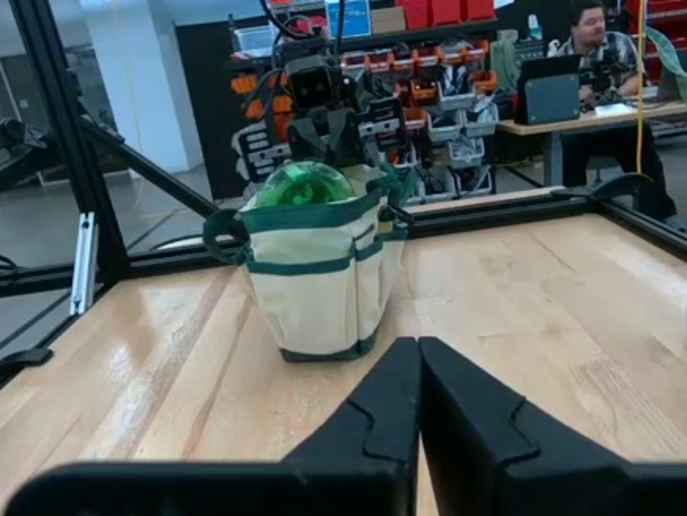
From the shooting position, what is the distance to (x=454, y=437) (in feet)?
0.243

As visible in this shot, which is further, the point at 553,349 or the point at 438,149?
the point at 438,149

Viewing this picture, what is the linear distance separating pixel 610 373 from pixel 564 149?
2.302 m

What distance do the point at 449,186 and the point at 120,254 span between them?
1845 millimetres

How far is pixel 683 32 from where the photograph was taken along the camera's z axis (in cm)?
425.8

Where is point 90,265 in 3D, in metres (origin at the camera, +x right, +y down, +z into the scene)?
(-0.348, 0.011, 0.714)

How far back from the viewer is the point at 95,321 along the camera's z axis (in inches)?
25.42

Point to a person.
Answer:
[591, 27]

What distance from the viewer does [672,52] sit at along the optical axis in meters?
0.343

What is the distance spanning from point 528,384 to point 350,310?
155 millimetres

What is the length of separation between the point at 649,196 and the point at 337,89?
0.501 metres

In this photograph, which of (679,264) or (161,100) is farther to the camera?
(161,100)

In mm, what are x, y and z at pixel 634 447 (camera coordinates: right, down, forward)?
(183, 119, 308)

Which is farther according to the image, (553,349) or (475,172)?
(475,172)

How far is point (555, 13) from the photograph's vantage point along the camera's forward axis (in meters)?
4.373

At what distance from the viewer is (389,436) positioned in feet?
0.205

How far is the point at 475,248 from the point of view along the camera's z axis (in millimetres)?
683

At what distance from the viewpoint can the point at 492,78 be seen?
7.341ft
